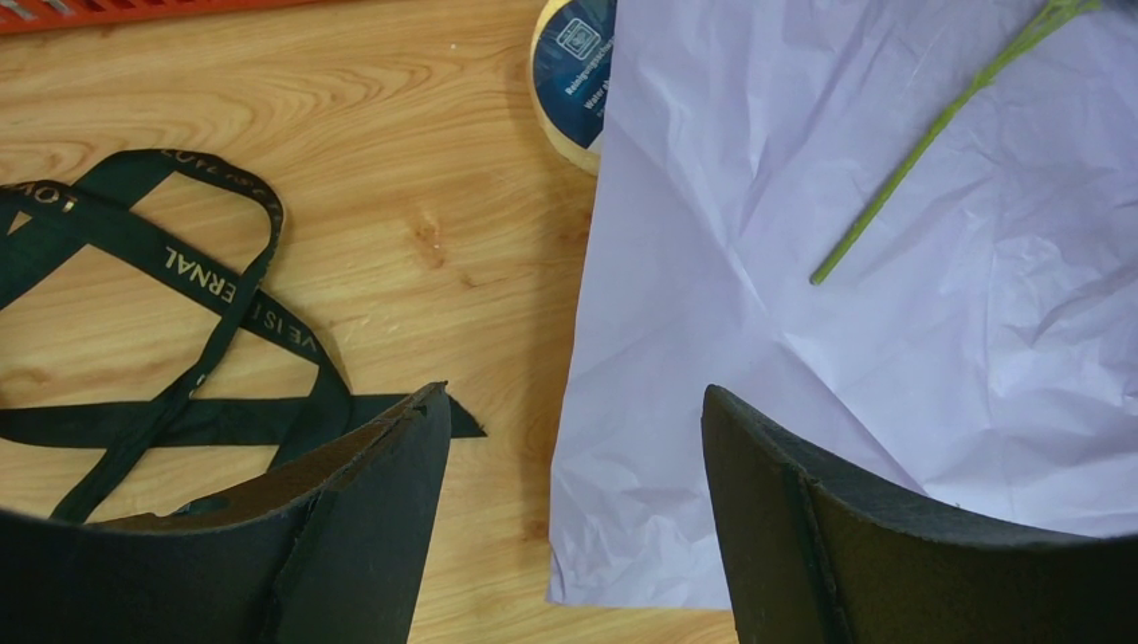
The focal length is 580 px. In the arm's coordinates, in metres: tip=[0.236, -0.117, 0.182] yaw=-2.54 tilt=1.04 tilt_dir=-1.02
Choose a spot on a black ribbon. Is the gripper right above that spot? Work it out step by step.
Black ribbon: pixel (81, 213)
Where the gripper would land: (547, 403)
Gap right in the picture ≈ -0.243 m
Gap up in the picture ≈ 0.095 m
Picture right, in the arm's axes = (cos(yaw), sin(yaw)) = (cos(-2.54), sin(-2.54)) = (-0.824, -0.566)
Picture up, in the arm's axes = (-sin(yaw), cos(yaw)) = (0.566, -0.824)
Move = gap right × picture right + gap up × picture up = -0.243 × (-0.824, -0.566) + 0.095 × (0.566, -0.824) = (0.254, 0.059) m
Goal = tip + move = (0.236, -0.117) + (0.254, 0.059) = (0.490, -0.058) m
Length of the move = √(0.254² + 0.059²) = 0.261 m
Lined up (within 0.02 m)? 0.261 ≥ 0.02, so no
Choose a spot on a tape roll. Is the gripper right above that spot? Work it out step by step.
Tape roll: pixel (571, 50)
Where the gripper would land: (547, 403)
Gap right in the picture ≈ 0.008 m
Gap up in the picture ≈ 0.183 m
Picture right, in the arm's axes = (cos(yaw), sin(yaw)) = (cos(-2.54), sin(-2.54)) = (-0.824, -0.566)
Picture up, in the arm's axes = (-sin(yaw), cos(yaw)) = (0.566, -0.824)
Move = gap right × picture right + gap up × picture up = 0.008 × (-0.824, -0.566) + 0.183 × (0.566, -0.824) = (0.097, -0.155) m
Goal = tip + move = (0.236, -0.117) + (0.097, -0.155) = (0.333, -0.272) m
Length of the move = √(0.097² + (-0.155)²) = 0.183 m
Lined up (within 0.02 m)? 0.183 ≥ 0.02, so no
